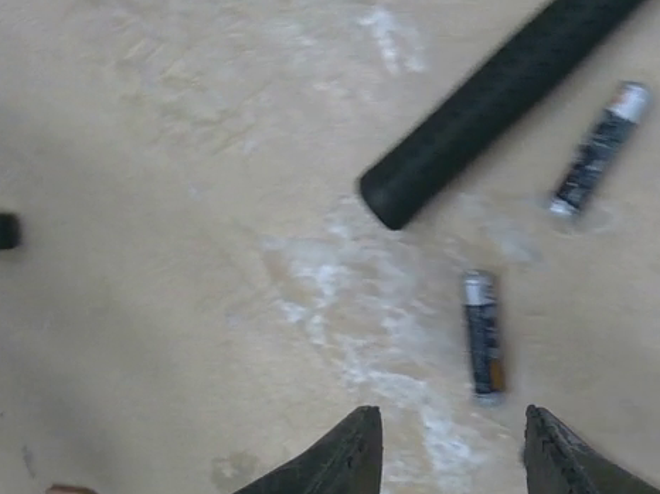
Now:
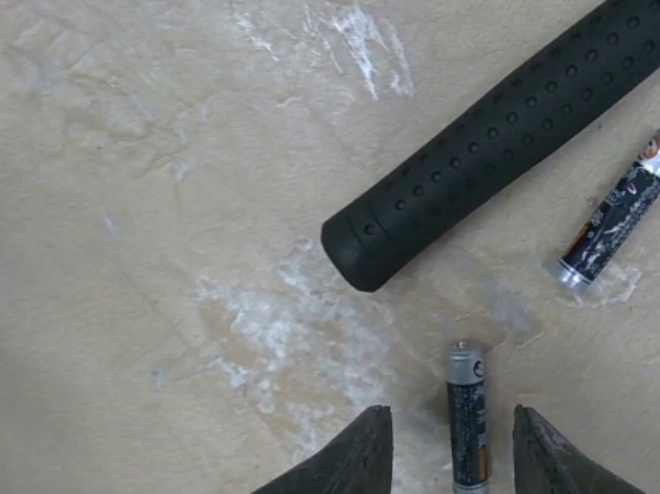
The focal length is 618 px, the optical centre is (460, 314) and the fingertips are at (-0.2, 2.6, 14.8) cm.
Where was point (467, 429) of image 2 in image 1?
[482, 343]
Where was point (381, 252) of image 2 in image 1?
[402, 193]
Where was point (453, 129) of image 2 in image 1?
[456, 93]
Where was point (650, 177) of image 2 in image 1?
[621, 120]
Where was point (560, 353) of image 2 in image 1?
[558, 278]
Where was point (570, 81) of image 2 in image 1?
[543, 45]
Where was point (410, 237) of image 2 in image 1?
[424, 178]
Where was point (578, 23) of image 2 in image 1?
[553, 2]
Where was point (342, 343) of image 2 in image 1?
[377, 280]
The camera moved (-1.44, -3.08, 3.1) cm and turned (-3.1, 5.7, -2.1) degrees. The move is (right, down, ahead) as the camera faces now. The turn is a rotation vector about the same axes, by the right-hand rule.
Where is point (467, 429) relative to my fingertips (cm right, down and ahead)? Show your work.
Same point in image 1: (482, 343)
Lens distortion: small
With the camera's turn undone = (482, 343) rotated by (3.1, -5.7, 2.1) degrees = (420, 309)
Disparity in y = 309 - 429 = -120 px
Pixels from centre = 309 - 314 = -5 px
Depth = (focal length * move down - pixels from centre * move ahead) / disparity = (618 * (-3.08) - (-5) * 3.1) / (-120) = (-1903.44 - (-15.5)) / (-120) = -1887.94 / (-120) = 15.7 cm
Right of the camera = (x - centre x) * depth / focal length = (467 - 460) * 15.7 / 618 = 0.2 cm
Down from the camera = (y - centre y) * depth / focal length = (429 - 314) * 15.7 / 618 = 2.9 cm
From the fingertips = (right, down, depth) - fingertips = (0.2, 2.9, 15.7) - (-0.2, 2.6, 14.8) = (0.4, 0.3, 0.9) cm
Between the fingers? yes
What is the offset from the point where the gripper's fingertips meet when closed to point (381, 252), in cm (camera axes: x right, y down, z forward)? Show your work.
Same point in image 1: (402, 193)
Lens distortion: small
With the camera's turn undone = (402, 193) rotated by (3.1, -5.7, 2.1) degrees = (343, 153)
Disparity in y = 153 - 252 = -99 px
Pixels from centre = 153 - 314 = -161 px
Depth = (focal length * move down - pixels from centre * move ahead) / disparity = (618 * (-3.08) - (-161) * 3.1) / (-99) = (-1903.44 - (-499.1)) / (-99) = -1404.34 / (-99) = 14.2 cm
Right of the camera = (x - centre x) * depth / focal length = (381 - 460) * 14.2 / 618 = -1.8 cm
Down from the camera = (y - centre y) * depth / focal length = (252 - 314) * 14.2 / 618 = -1.4 cm
From the fingertips = (right, down, depth) - fingertips = (-1.8, -1.4, 14.2) - (-0.2, 2.6, 14.8) = (-1.6, -4.0, -0.6) cm
Between the fingers? no
